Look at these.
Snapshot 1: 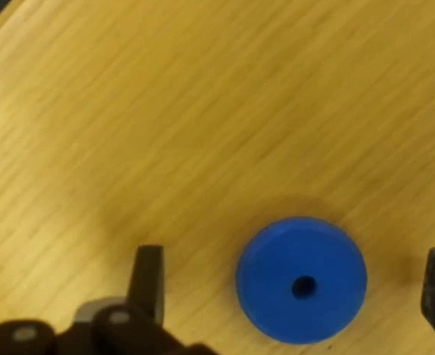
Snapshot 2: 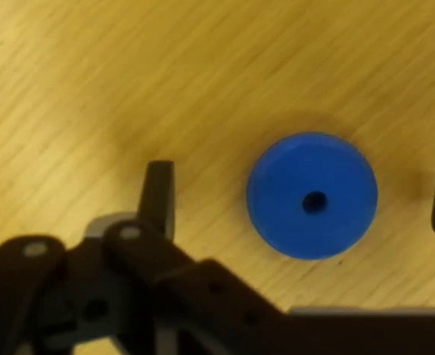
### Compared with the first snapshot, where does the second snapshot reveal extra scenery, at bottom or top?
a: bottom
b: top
a

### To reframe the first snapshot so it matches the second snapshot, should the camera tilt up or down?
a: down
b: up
a

